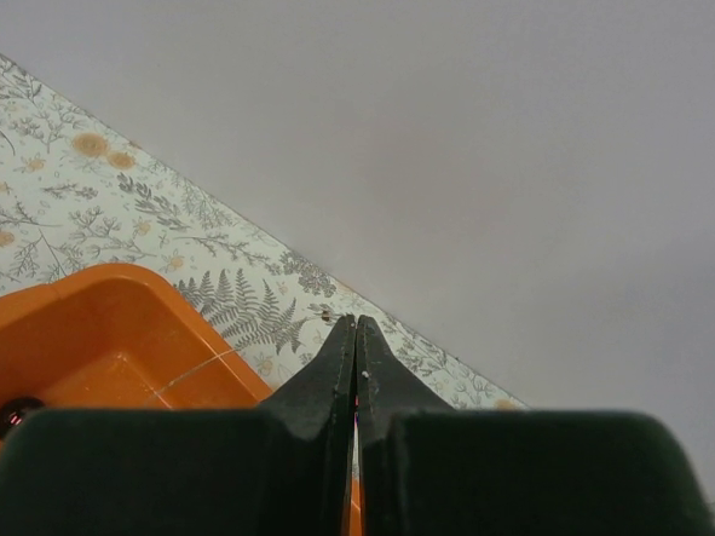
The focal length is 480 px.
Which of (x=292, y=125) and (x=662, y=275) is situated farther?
(x=292, y=125)

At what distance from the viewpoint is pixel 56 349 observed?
382 mm

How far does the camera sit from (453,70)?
380 mm

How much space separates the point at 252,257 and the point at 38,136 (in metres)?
0.288

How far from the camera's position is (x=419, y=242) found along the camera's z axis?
1.679 ft

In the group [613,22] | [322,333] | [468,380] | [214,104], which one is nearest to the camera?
[613,22]

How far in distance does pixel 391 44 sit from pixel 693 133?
0.777 ft

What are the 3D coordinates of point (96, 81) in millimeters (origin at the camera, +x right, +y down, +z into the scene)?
(-311, -222, 560)

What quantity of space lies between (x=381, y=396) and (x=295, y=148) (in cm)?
44.5

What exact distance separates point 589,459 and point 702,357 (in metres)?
0.537

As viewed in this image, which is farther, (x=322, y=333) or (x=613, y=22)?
(x=322, y=333)

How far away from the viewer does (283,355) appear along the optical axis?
51.7 centimetres

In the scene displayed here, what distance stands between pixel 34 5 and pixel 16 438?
2.186 ft

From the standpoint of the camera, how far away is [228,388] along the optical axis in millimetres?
383

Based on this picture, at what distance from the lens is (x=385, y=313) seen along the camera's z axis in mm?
605

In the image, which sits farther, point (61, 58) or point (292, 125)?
point (61, 58)

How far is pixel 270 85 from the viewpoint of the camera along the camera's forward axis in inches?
18.15

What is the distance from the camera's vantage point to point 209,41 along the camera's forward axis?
457 millimetres

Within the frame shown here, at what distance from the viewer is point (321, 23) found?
39.9 cm

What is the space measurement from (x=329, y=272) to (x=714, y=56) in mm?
426

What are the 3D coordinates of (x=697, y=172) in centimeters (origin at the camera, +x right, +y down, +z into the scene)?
(25.6, -7.2, 35.2)

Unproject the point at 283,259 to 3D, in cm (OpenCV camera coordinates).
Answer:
(-9.2, -1.1, 59.0)

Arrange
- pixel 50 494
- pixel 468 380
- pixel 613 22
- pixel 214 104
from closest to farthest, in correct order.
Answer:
pixel 50 494 < pixel 613 22 < pixel 214 104 < pixel 468 380
